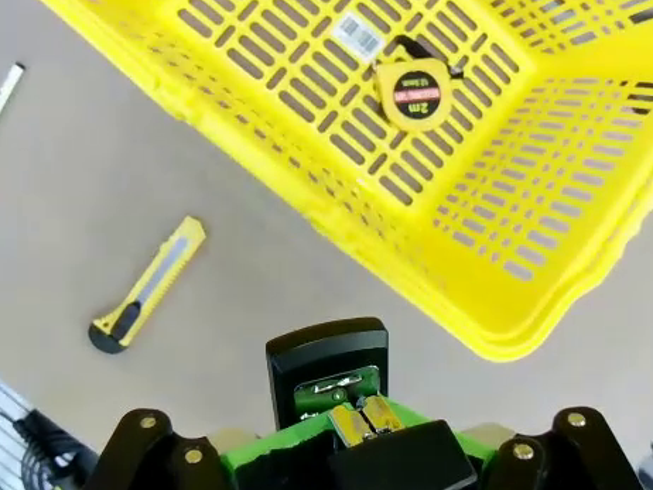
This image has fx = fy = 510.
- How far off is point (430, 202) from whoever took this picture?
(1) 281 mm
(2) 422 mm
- (2) 422 mm
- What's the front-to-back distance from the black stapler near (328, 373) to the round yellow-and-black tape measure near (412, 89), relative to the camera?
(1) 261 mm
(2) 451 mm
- (1) 261 mm
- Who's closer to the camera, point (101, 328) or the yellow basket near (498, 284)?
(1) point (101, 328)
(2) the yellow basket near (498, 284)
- (2) the yellow basket near (498, 284)
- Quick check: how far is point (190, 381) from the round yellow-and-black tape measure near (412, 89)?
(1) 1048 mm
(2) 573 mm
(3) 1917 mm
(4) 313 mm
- (4) 313 mm
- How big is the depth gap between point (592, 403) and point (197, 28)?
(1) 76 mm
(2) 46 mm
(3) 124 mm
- (3) 124 mm
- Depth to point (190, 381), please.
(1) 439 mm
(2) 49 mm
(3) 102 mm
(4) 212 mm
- (1) 439 mm
